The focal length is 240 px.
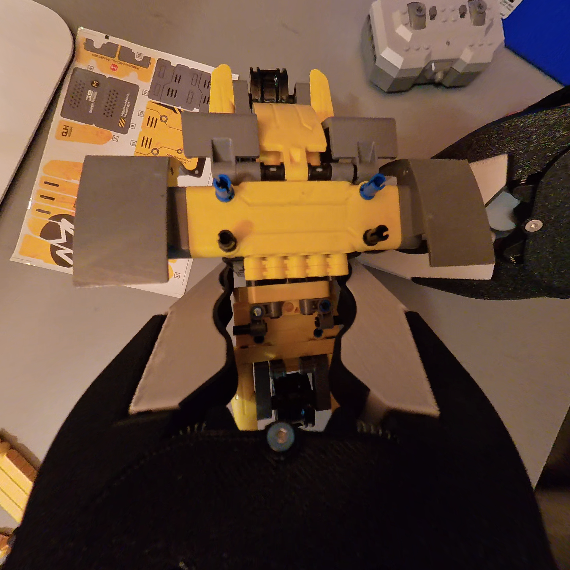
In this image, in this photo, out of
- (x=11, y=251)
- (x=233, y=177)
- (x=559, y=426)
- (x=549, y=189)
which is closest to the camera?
(x=233, y=177)

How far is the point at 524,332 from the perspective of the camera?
21.8 centimetres

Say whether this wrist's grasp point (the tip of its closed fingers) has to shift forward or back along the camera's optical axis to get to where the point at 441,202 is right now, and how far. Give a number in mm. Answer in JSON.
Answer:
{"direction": "back", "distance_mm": 67}

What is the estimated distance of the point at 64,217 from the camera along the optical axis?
0.185 meters

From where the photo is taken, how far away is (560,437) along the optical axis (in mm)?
221

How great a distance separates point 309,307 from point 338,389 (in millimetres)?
38

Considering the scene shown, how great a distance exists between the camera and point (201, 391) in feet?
0.213

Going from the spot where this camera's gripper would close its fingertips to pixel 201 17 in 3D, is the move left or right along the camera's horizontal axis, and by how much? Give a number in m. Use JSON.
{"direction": "left", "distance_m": 0.069}

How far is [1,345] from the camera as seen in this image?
0.587 feet

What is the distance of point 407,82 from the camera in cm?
19.9

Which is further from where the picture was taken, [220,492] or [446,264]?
[446,264]

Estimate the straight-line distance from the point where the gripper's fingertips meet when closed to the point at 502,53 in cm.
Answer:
29.4

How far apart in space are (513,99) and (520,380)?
0.259m

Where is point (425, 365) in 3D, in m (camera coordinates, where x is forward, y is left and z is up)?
(0.073, -0.043, -0.024)

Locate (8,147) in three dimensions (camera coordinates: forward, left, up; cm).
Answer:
(18.0, 20.8, 10.3)

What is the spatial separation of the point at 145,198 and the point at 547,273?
0.179m

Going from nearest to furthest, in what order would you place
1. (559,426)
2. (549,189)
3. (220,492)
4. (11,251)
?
(220,492)
(549,189)
(11,251)
(559,426)

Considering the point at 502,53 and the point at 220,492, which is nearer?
the point at 220,492

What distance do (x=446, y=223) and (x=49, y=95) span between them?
0.937ft

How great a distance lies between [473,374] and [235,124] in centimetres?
26.4

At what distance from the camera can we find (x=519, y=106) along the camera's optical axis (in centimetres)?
22.3

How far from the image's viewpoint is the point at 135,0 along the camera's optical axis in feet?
0.637

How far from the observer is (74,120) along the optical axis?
18.8 centimetres

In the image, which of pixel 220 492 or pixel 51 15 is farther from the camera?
pixel 51 15

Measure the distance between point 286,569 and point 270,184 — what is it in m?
0.086

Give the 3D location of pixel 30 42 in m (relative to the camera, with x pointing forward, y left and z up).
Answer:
(0.183, 0.195, 0.186)

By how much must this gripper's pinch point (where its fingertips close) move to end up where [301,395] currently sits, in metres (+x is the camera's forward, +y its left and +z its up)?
(-0.040, -0.008, -0.067)
